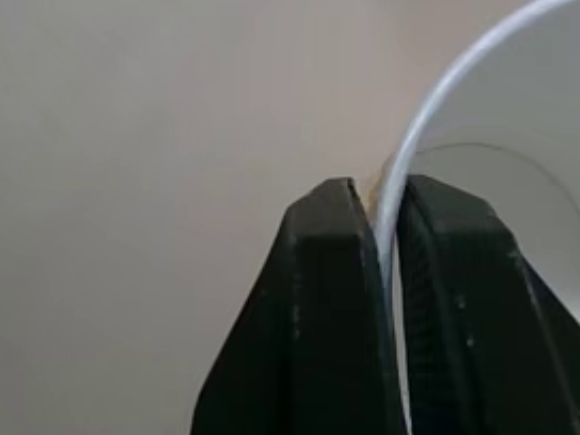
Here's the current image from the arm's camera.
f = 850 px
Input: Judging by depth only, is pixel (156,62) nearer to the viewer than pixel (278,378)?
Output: no
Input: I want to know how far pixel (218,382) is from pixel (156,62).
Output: 115mm
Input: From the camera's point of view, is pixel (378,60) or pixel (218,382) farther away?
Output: pixel (378,60)
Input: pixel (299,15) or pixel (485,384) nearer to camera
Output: pixel (485,384)
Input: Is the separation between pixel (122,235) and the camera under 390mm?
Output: yes
